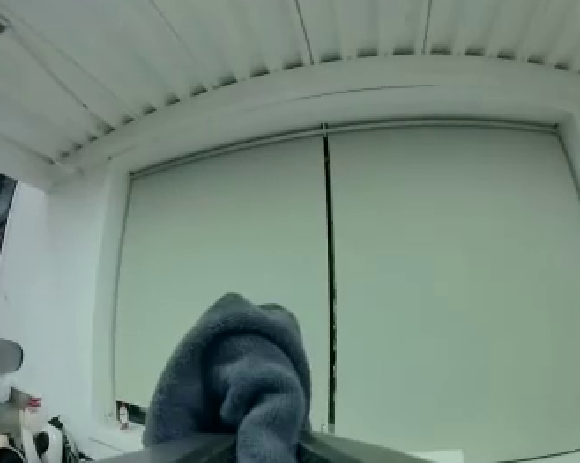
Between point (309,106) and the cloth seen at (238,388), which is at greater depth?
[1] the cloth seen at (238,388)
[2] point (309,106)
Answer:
2
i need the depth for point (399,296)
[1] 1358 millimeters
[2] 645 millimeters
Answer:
1
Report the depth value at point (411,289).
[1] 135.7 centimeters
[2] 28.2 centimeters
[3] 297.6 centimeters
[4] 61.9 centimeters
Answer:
1
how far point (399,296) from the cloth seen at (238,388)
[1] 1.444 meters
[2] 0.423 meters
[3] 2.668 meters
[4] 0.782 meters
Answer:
1
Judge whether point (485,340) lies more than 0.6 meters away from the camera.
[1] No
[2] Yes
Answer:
2
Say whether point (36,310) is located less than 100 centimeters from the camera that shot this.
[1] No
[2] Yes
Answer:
1
